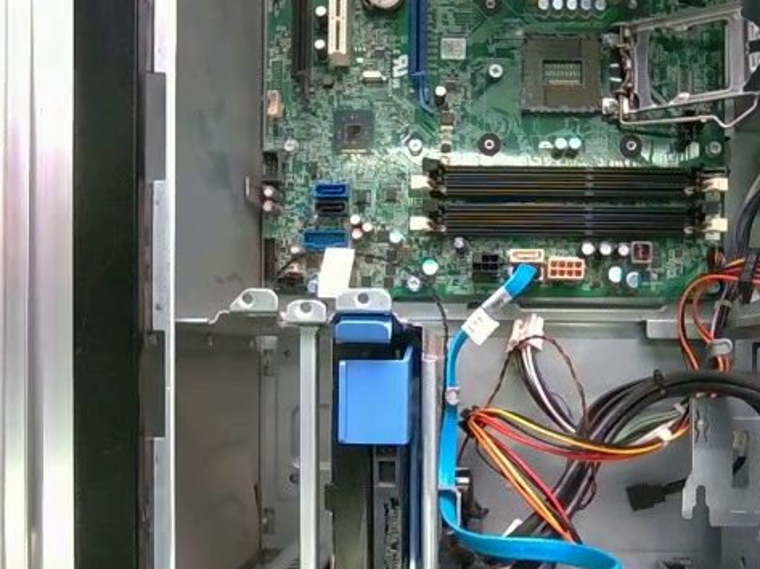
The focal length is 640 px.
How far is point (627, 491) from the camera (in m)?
0.35
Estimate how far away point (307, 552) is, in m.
0.20
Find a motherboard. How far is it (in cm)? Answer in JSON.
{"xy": [463, 134], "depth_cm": 33.4}
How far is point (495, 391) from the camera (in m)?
0.34
